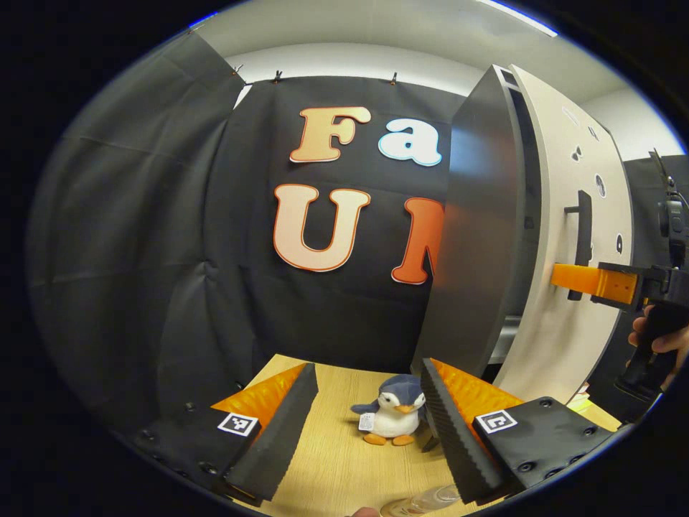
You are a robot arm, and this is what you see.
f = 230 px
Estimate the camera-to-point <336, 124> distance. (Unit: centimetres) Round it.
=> 74
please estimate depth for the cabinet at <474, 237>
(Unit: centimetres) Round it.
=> 36
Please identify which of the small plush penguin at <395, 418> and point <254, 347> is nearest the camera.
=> small plush penguin at <395, 418>
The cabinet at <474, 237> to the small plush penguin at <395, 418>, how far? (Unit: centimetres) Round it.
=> 44
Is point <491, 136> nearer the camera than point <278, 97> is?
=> Yes
